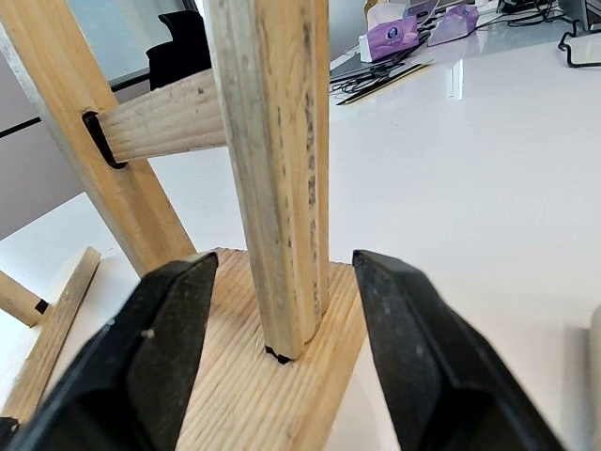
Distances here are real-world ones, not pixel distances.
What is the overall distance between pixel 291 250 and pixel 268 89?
50mm

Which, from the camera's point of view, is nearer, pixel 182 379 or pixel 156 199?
pixel 182 379

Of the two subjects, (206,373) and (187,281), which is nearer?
(187,281)

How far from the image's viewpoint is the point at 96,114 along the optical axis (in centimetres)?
15.0

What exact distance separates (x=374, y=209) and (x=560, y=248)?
0.122 m

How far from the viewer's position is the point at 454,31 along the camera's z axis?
70.6 cm

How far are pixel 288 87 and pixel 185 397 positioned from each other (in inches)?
3.46

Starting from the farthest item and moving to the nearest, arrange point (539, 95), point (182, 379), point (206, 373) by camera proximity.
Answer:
point (539, 95) > point (206, 373) > point (182, 379)

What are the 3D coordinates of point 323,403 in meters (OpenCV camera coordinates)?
(0.012, 0.068, 0.121)

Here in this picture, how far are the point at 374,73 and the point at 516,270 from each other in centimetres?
65.1

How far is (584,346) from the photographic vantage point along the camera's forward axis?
0.116 meters

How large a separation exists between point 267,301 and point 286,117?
0.071m

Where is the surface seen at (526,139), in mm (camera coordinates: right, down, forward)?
(208, -92, 254)

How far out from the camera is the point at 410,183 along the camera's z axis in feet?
0.847

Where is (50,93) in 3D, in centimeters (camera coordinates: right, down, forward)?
(-11.9, -7.2, 13.7)

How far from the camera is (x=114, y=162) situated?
15.4 centimetres

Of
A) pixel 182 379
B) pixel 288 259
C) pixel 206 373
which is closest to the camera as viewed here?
pixel 182 379

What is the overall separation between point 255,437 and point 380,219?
17.4 centimetres

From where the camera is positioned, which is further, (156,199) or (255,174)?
(156,199)

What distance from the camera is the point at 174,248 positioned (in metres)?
0.182

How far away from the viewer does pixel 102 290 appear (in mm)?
285

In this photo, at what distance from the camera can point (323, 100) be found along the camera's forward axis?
0.302 ft

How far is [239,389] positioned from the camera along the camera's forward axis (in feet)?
0.415
